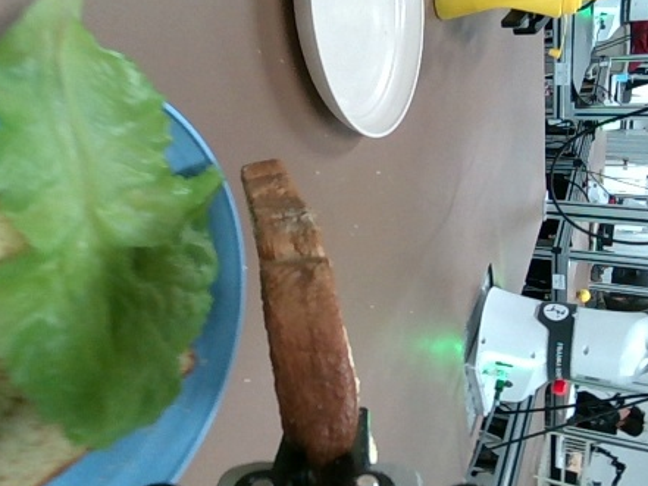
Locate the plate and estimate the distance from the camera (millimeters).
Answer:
[204,366], 310 millimeters

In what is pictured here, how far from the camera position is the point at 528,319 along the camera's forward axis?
2.959 feet

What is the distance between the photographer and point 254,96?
13.88 inches

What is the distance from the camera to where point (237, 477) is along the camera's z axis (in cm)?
13.0

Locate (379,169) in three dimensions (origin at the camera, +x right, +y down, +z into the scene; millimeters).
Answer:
(53, -69, 527)

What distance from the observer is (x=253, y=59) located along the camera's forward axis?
347mm

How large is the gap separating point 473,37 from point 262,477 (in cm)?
75.1

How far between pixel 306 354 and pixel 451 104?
0.63 meters

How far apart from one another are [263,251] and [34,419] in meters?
0.14

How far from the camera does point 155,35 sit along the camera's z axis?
28.0cm

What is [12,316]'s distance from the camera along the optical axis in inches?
8.03

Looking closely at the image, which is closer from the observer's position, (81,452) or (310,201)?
(81,452)

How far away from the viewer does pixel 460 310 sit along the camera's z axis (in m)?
0.83

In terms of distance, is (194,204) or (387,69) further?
(387,69)

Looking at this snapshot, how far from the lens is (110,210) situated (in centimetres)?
22.2

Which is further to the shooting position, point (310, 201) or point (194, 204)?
point (310, 201)

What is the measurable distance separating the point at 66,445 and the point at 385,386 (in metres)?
0.40

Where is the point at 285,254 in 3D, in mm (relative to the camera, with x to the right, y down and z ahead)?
(-9, 3, 139)
